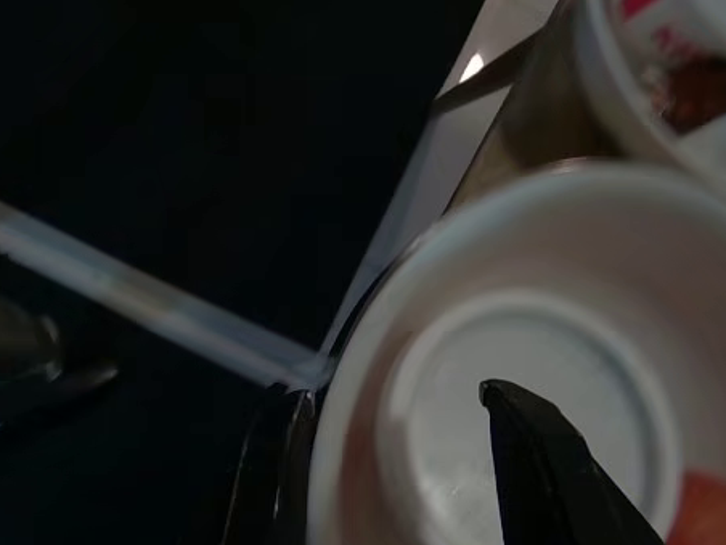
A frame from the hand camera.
Question: Depth ordering question: the point at (x=413, y=282) in front of the point at (x=571, y=150) relative to the camera?
Answer: yes

Question: Need depth of the round white lid at pixel (x=571, y=373) from the camera. Report lengths in m.
Answer: 0.160 meters

Question: What's the depth of the point at (x=415, y=253) in this frame, in m?
Answer: 0.139 meters

Question: how far the point at (x=571, y=150) from the round white lid at pixel (x=571, y=373)
Report lengths in m.
Answer: 0.123 meters

Question: 0.12 meters: is the point at (x=574, y=399) farther than that from the camera?
Answer: yes

Question: How far off is the point at (x=307, y=150) from whoever took this picture, in m?
Answer: 0.921 meters

